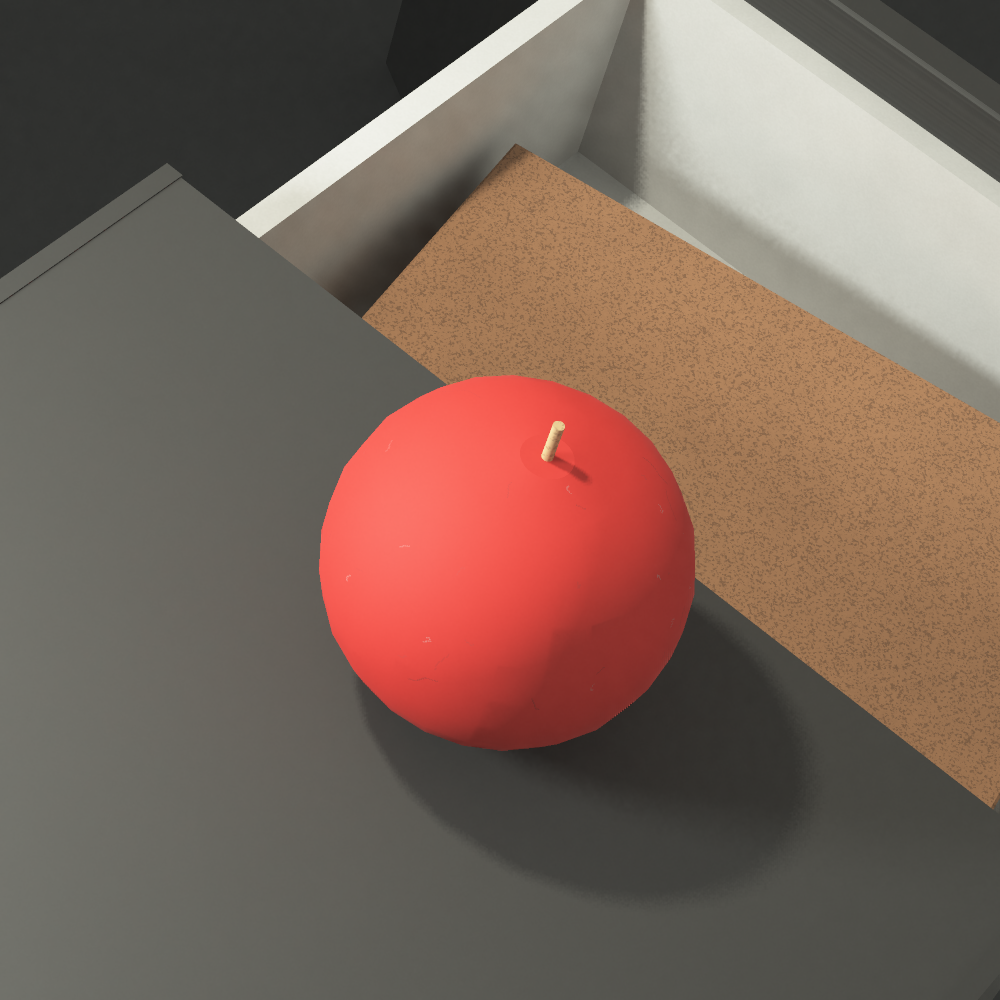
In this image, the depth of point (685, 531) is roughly 64 cm.
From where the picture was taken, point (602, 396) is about 82 cm away.
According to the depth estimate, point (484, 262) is 84 cm from the camera.
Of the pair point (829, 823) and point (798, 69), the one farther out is point (798, 69).
